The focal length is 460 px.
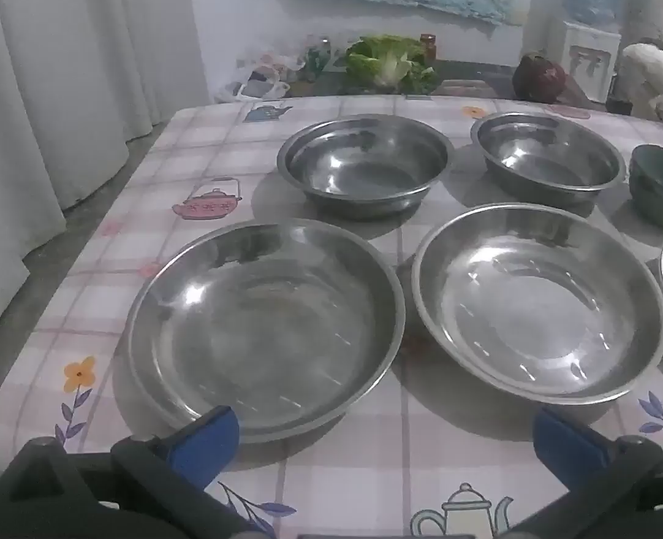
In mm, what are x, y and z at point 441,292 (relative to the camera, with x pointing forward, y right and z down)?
(330, 81, 16)

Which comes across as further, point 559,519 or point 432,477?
point 432,477

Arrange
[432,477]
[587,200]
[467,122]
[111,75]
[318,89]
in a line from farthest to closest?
[111,75]
[318,89]
[467,122]
[587,200]
[432,477]

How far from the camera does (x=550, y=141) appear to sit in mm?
459

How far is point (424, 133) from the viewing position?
44.9 cm

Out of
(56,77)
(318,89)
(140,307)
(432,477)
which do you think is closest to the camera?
(432,477)

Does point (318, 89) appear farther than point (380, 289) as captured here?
Yes

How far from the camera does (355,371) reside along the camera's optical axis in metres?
0.295

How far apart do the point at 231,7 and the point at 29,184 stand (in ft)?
3.894

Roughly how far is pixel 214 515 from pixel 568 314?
1.049 feet

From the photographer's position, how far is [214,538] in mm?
61

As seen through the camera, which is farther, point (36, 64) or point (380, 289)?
point (36, 64)

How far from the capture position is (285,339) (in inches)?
12.67

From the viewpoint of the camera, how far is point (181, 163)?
534 millimetres

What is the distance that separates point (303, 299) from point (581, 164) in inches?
13.31

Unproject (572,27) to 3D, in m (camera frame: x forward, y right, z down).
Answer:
(1.539, 0.971, -1.047)

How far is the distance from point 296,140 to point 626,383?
14.36 inches

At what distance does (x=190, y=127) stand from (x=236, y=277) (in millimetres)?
348

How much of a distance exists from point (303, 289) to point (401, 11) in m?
1.979

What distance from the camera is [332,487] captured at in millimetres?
242

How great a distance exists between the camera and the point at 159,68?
64.34 inches

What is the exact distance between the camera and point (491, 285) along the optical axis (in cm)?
34.1

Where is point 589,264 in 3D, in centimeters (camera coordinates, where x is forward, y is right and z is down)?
(33.7, 21.3, -0.7)
